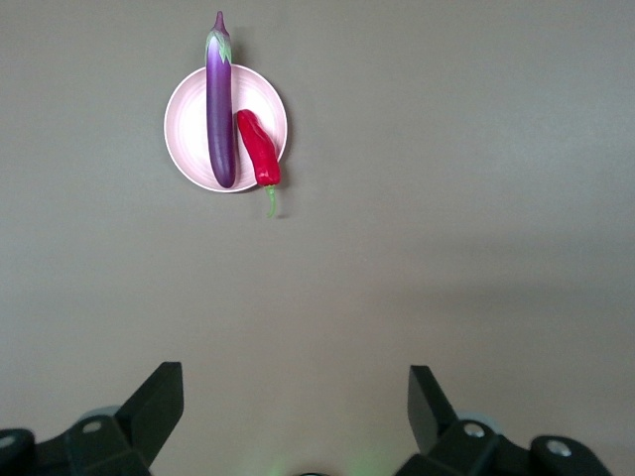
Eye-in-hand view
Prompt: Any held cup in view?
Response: no

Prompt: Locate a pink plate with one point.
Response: [185, 129]

